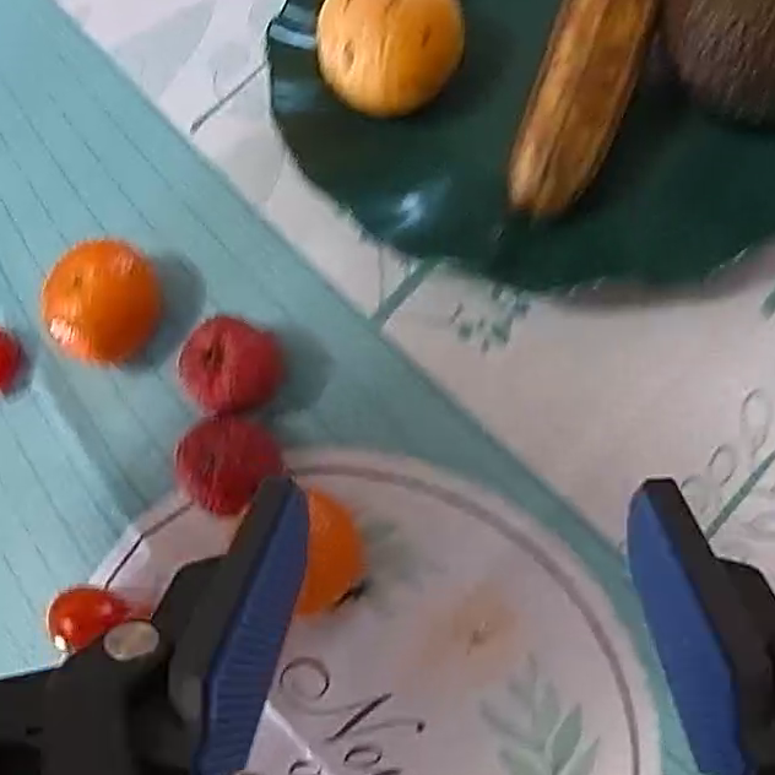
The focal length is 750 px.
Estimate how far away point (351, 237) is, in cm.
26.7
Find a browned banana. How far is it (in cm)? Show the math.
Position in the image: (597, 44)
Endpoints: (548, 42), (640, 72)
Apparent size = √((640 − 548)² + (72 − 42)²) = 97 px
Actual size ≈ 3.1 cm
Distance from the camera = focal length × actual size / apparent size = 750 × 3.1 / 97 = 24.0 cm
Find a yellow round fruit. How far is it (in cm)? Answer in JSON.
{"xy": [393, 22], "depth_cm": 24.0}
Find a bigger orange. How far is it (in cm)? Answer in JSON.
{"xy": [99, 293], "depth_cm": 23.7}
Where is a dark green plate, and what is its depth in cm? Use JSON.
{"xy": [686, 194], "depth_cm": 24.6}
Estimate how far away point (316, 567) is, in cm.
19.4
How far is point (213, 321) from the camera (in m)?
0.232
